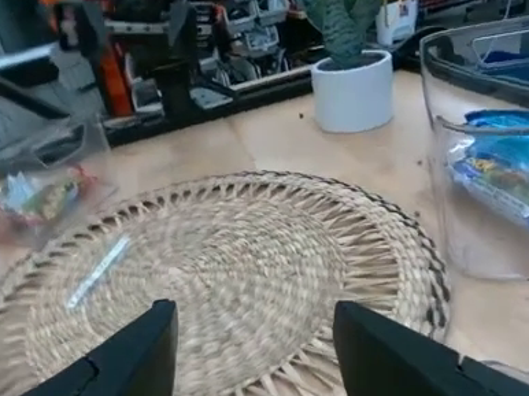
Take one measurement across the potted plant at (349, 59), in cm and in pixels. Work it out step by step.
Actual size ≈ 8.6 cm
Opposite edges: (315, 64), (388, 54)
Size in the image = √((388 - 315)² + (64 - 54)²) = 74 px
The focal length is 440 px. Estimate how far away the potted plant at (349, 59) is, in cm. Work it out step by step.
Distance from the camera = focal length × actual size / size in the image = 440 × 8.6 / 74 = 51.1 cm
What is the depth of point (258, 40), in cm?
211.6
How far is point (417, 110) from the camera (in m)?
0.55
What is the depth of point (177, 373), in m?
0.27
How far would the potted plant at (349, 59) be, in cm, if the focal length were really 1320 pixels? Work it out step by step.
Distance from the camera = focal length × actual size / size in the image = 1320 × 8.6 / 74 = 153.4 cm
